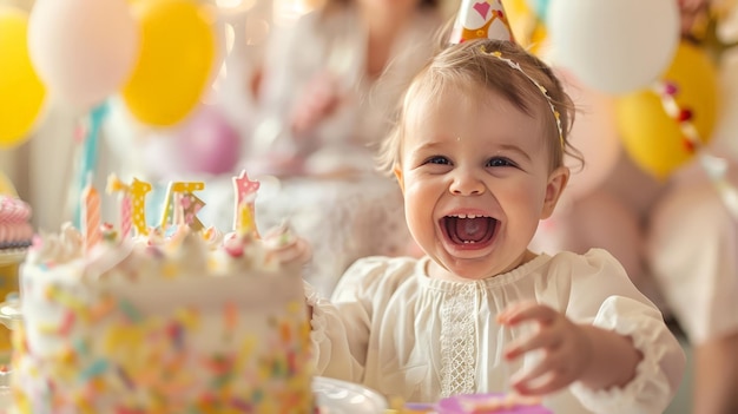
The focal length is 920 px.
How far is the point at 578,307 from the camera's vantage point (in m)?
1.20

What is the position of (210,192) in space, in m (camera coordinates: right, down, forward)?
(-0.53, -0.05, 3.06)

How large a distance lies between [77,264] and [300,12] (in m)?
3.64

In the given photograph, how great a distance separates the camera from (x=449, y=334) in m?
1.28

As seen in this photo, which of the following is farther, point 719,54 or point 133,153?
point 133,153

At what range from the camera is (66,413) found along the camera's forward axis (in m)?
0.76

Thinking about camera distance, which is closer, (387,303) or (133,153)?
(387,303)

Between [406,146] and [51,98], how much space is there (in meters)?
1.60

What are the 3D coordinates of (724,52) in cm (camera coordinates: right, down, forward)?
(96, -42, 248)

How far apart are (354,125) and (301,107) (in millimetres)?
233

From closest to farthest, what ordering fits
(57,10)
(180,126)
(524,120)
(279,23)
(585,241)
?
(524,120) → (57,10) → (585,241) → (180,126) → (279,23)

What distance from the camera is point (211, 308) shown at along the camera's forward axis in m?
0.77

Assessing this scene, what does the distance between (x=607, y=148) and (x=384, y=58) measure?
1.01m

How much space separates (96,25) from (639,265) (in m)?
1.79

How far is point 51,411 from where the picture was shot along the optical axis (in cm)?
77

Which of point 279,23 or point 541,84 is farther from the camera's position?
point 279,23

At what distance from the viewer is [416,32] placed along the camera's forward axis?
10.9 feet

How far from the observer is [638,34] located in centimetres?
199

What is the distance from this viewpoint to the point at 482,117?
1.19 m

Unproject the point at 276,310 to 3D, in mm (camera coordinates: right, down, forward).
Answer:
(-81, 90, 803)

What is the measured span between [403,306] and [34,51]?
4.59 feet

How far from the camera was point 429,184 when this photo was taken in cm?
121

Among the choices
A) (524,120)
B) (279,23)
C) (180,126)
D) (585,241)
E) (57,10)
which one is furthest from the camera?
(279,23)
